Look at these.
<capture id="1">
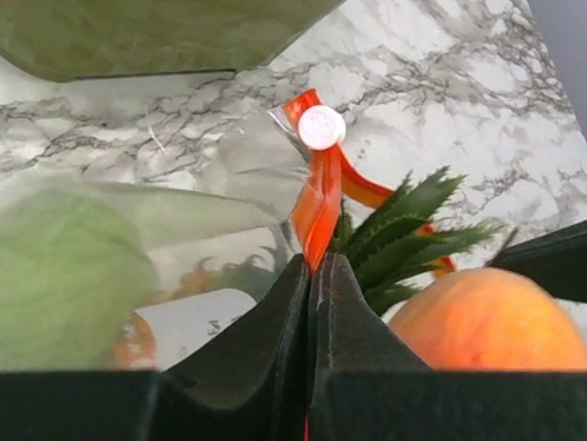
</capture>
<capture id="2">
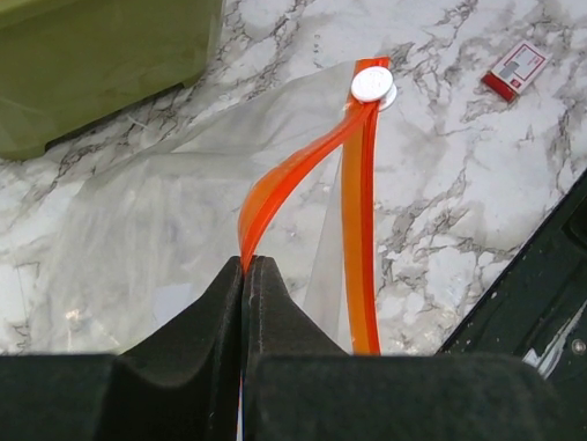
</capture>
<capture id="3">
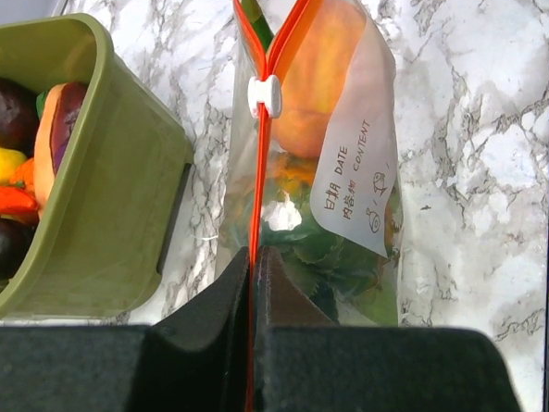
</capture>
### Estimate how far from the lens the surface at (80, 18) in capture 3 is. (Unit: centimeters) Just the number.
34.5

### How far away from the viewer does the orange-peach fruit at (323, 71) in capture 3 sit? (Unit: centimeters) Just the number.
16.4

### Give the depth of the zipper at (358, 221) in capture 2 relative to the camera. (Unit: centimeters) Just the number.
19.8

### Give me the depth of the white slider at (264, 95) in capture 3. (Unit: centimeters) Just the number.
13.6

